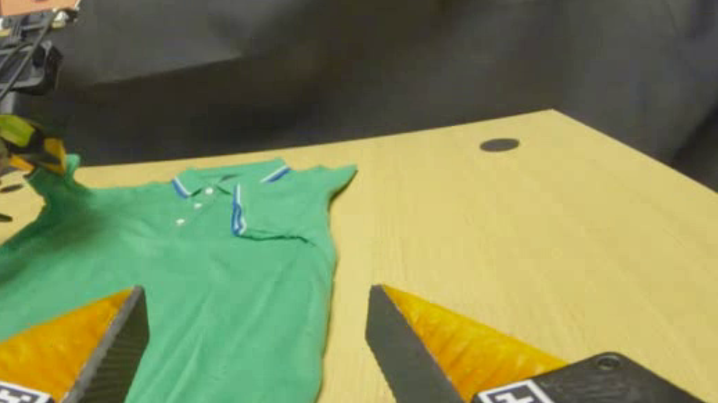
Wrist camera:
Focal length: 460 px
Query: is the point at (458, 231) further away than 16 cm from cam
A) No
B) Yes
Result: B) Yes
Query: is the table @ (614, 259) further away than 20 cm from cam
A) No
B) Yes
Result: B) Yes
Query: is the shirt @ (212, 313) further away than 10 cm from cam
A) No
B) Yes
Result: B) Yes
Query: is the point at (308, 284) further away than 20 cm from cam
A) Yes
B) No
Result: A) Yes
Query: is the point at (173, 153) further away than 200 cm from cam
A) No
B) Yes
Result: A) No
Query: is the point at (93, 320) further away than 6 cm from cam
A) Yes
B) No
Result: A) Yes
